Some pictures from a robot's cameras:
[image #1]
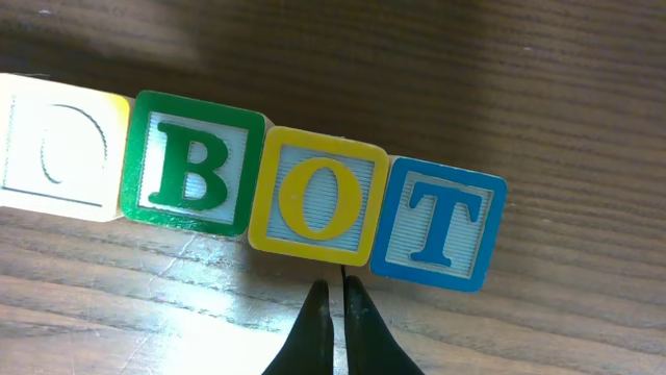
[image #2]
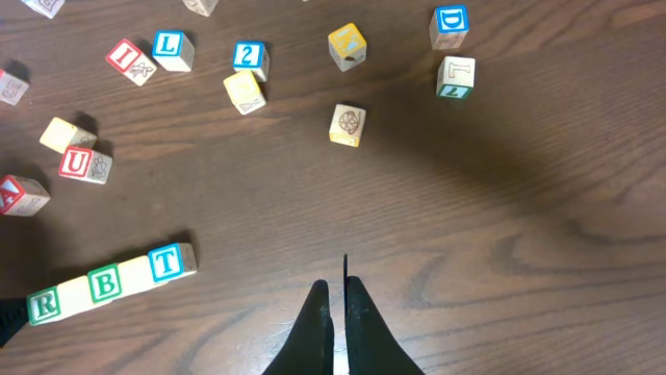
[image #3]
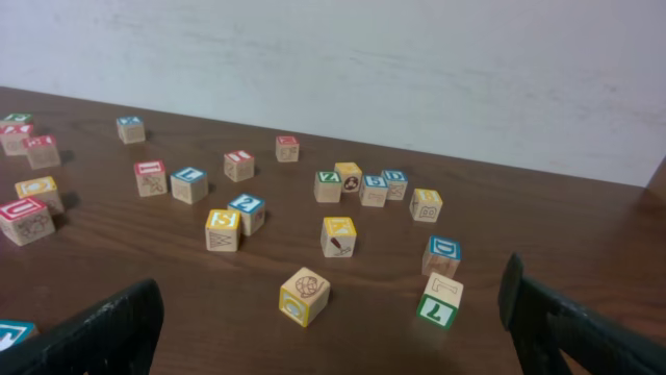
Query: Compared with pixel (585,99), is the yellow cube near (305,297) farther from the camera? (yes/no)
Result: No.
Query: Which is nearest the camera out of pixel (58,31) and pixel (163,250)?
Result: Pixel (163,250).
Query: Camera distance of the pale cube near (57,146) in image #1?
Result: 7.3 centimeters.
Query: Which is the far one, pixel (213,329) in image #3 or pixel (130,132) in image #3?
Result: Pixel (130,132) in image #3.
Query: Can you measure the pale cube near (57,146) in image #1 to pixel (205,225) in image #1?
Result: 3.6 centimeters.
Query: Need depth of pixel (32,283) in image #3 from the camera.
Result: 27.9 centimeters.
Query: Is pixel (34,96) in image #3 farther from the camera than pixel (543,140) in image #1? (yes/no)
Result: Yes.
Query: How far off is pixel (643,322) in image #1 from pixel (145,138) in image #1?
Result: 17.2 centimeters.
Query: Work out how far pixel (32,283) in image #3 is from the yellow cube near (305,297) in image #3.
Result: 22.8 centimeters.
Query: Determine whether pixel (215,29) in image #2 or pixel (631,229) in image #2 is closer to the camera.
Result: Pixel (631,229) in image #2.
